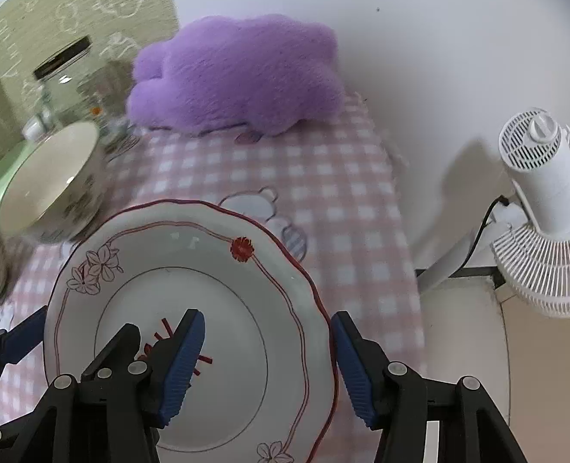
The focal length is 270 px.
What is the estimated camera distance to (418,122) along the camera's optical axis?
34.5cm

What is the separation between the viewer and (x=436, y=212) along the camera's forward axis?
0.538 m

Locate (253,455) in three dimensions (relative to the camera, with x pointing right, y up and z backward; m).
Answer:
(-0.014, -0.115, -0.100)

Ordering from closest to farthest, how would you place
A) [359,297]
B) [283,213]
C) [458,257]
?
[359,297]
[283,213]
[458,257]

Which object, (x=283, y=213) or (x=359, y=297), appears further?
(x=283, y=213)

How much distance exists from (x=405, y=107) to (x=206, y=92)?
10.80 inches

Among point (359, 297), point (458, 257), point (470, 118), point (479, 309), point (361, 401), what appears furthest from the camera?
point (479, 309)

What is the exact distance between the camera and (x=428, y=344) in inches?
31.29

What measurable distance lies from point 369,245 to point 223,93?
0.177 m

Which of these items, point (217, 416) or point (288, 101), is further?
point (288, 101)

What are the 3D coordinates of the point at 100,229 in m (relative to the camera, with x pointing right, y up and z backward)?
(-0.109, 0.003, -0.130)

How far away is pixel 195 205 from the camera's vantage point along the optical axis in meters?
0.133

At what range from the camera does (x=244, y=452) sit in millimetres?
103

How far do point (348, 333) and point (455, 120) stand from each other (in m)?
0.404

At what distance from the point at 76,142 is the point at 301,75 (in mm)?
212

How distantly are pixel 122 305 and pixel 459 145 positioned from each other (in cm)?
50.5

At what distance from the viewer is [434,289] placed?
0.898 m

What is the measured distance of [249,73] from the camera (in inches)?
7.89

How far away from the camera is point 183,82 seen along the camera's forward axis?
20.6 centimetres

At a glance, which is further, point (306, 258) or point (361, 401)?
point (306, 258)

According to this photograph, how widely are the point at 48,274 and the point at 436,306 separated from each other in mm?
1086

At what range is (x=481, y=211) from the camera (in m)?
0.511

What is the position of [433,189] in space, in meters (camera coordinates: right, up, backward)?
(0.300, 0.088, -0.474)
